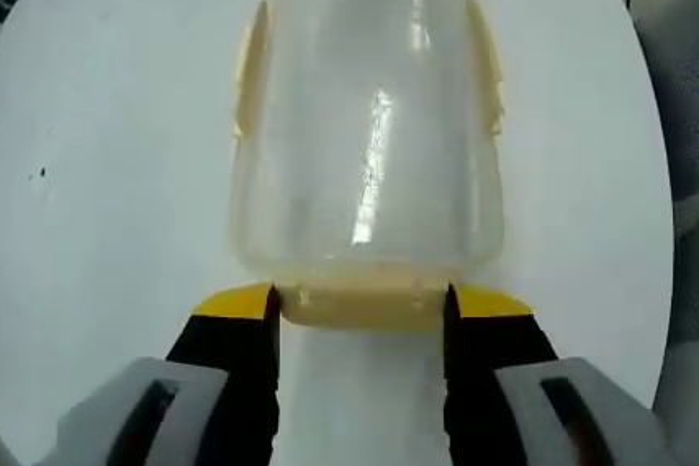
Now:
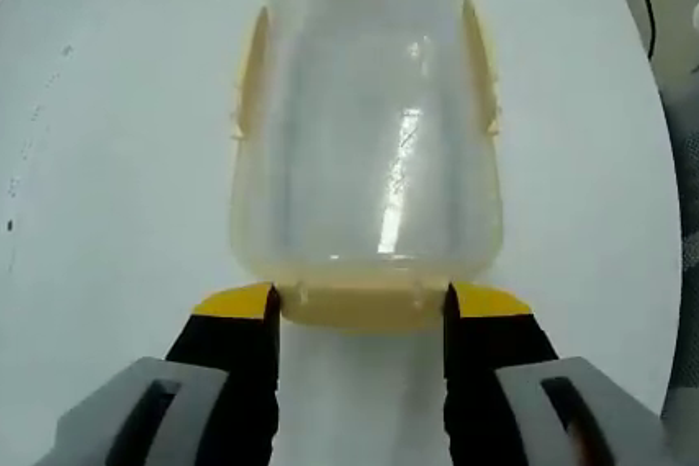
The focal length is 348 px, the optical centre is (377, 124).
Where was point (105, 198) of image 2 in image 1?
[134, 135]
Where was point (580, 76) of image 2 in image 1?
[554, 13]
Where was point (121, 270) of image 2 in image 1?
[146, 194]
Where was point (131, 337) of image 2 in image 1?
[149, 255]
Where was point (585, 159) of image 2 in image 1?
[560, 79]
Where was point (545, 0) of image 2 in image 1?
out of view
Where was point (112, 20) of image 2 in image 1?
out of view
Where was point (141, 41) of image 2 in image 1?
[168, 7]
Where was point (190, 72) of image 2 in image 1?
[214, 26]
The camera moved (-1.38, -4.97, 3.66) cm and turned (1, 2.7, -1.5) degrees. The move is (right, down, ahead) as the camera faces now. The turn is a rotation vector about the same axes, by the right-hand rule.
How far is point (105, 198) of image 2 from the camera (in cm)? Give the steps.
In image 1: (134, 135)
Lens distortion: too large to triangulate
Estimated depth ~ 20.5 cm
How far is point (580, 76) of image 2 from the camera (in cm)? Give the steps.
In image 1: (554, 13)
Lens distortion: too large to triangulate
Estimated depth ~ 23.5 cm
